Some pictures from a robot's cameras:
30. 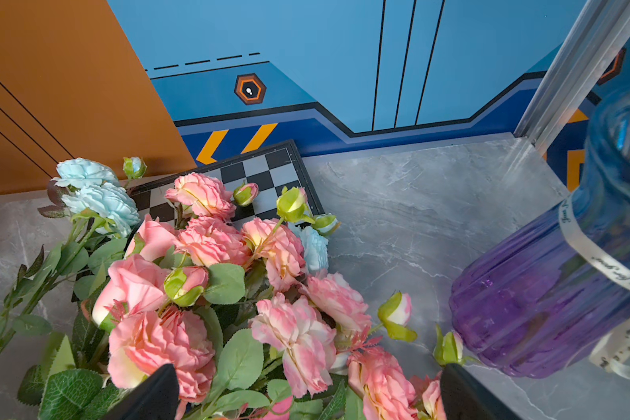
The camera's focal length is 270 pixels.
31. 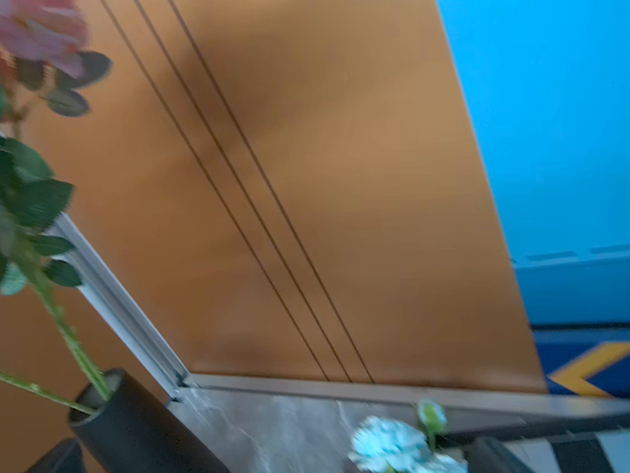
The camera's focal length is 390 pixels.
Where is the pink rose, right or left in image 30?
Left
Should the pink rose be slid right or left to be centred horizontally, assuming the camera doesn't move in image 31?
Right
